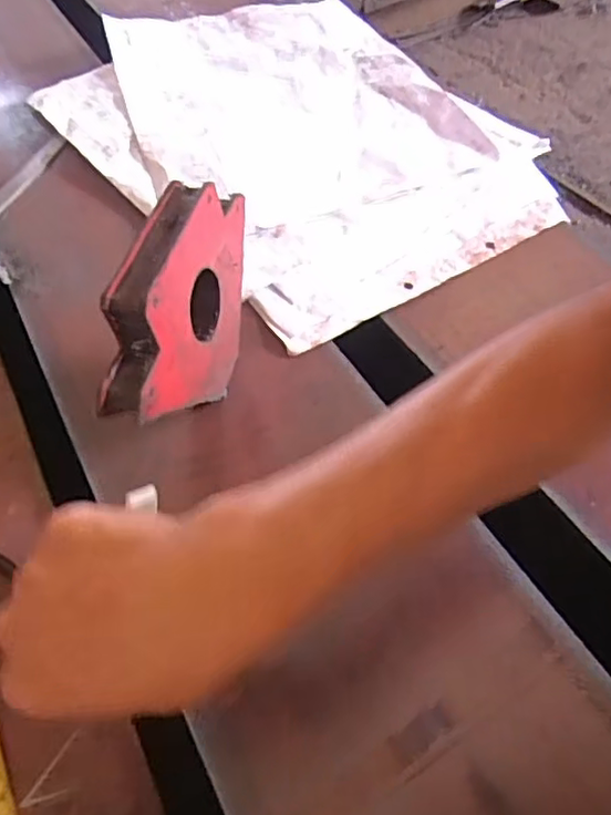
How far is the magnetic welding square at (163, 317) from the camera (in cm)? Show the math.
Edge pixels: (175, 182), (164, 417)
Actual size ≈ 14.3 cm
Size in the image = √((175 - 164)² + (417 - 182)²) = 235 px
Focal length ≈ 680 px
Distance = focal length · actual size / size in the image = 680 · 14.3 / 235 = 41.4 cm
